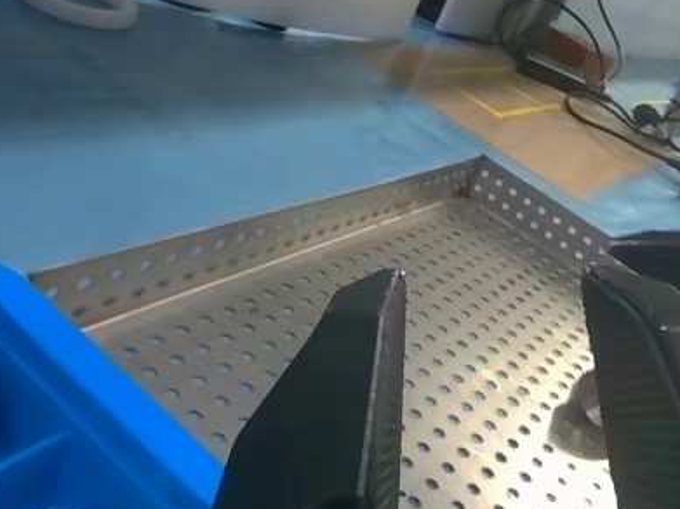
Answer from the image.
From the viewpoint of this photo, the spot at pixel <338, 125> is 0.591 m away.
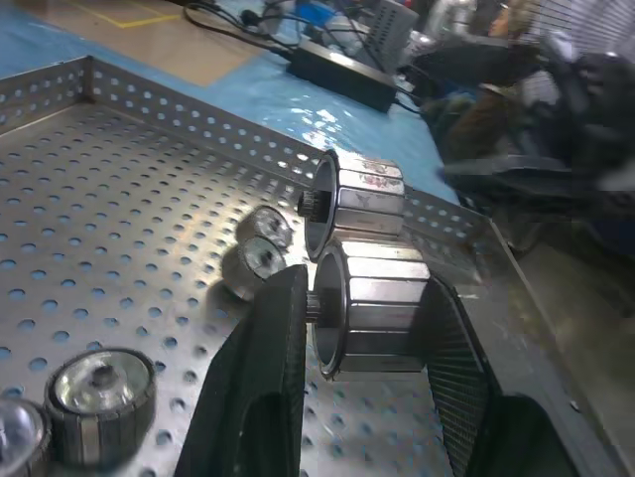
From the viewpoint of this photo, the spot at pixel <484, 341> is 0.064 m away.
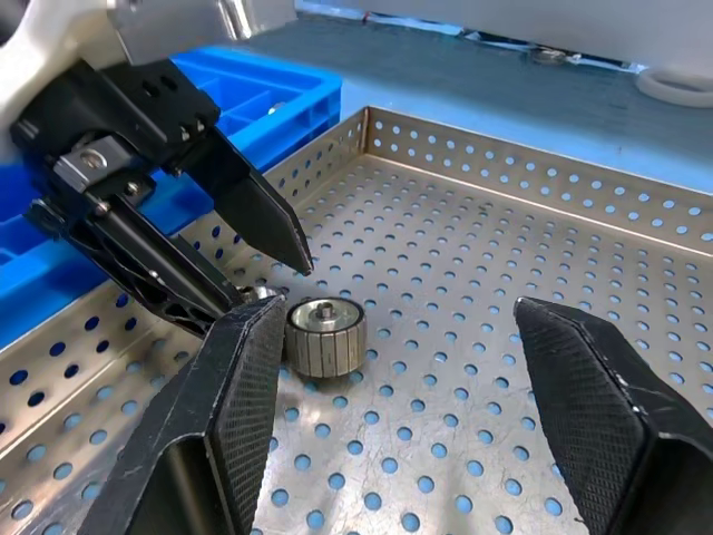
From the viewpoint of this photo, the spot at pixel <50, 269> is 0.159 m away.
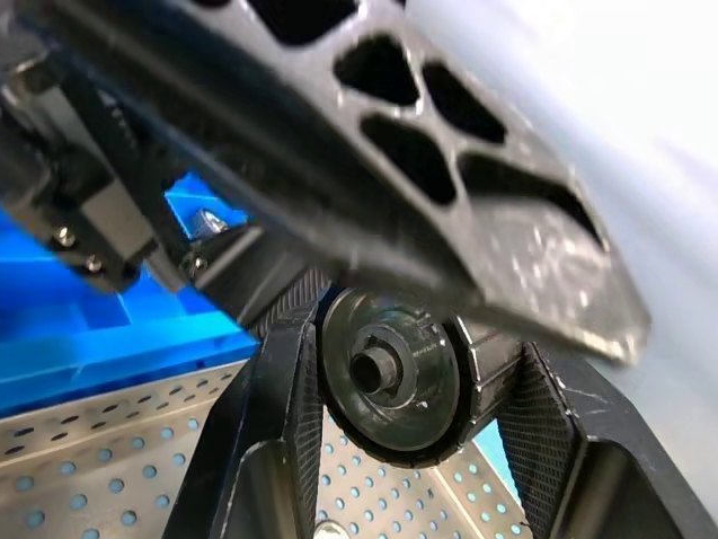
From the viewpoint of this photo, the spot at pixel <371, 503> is 0.284 m away.
